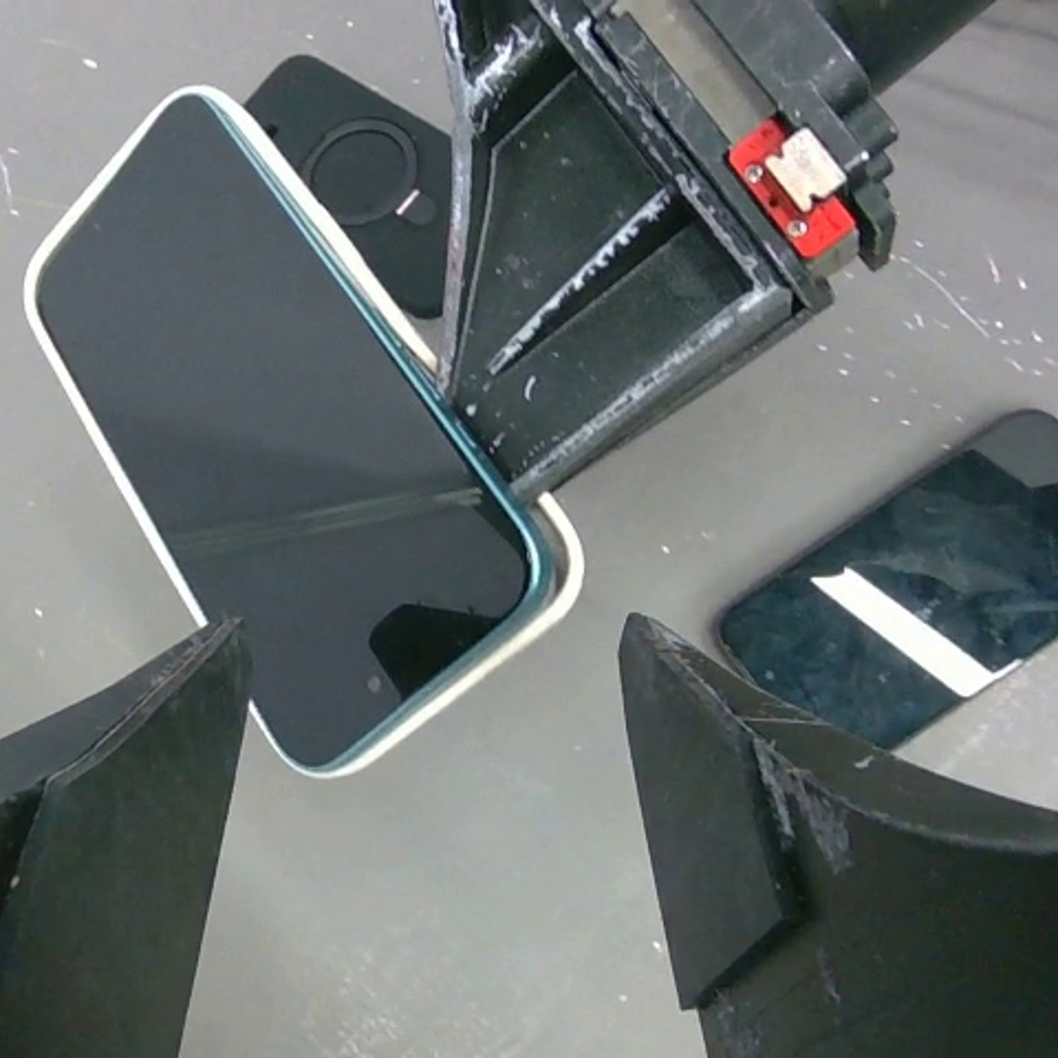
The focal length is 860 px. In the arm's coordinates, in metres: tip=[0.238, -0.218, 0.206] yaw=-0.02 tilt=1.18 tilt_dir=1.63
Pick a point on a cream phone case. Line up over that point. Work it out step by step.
Cream phone case: at (560, 589)
Where the gripper would land: (440, 648)
Gap right in the picture ≈ 0.023 m
Gap up in the picture ≈ 0.010 m
Picture right, in the arm's axes = (cos(yaw), sin(yaw)) = (cos(-0.02), sin(-0.02)) = (1.000, -0.020)
Picture up, in the arm's axes = (-sin(yaw), cos(yaw)) = (0.020, 1.000)
Move = gap right × picture right + gap up × picture up = 0.023 × (1.000, -0.020) + 0.010 × (0.020, 1.000) = (0.023, 0.010) m
Goal = tip + move = (0.238, -0.218) + (0.023, 0.010) = (0.261, -0.208) m
Distance to move = √(0.023² + 0.010²) = 0.025 m
Lined up before the move (within 0.02 m)? 0.025 ≥ 0.02, so no
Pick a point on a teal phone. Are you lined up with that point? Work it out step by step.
Teal phone: at (283, 444)
Where the gripper would land: (440, 648)
Gap right in the picture ≈ -0.033 m
Gap up in the picture ≈ 0.043 m
Picture right, in the arm's axes = (cos(yaw), sin(yaw)) = (cos(-0.02), sin(-0.02)) = (1.000, -0.020)
Picture up, in the arm's axes = (-sin(yaw), cos(yaw)) = (0.020, 1.000)
Move = gap right × picture right + gap up × picture up = -0.033 × (1.000, -0.020) + 0.043 × (0.020, 1.000) = (-0.032, 0.044) m
Goal = tip + move = (0.238, -0.218) + (-0.032, 0.044) = (0.206, -0.174) m
Distance to move = √((-0.032)² + 0.044²) = 0.054 m
Lined up (within 0.02 m)? 0.054 ≥ 0.02, so no
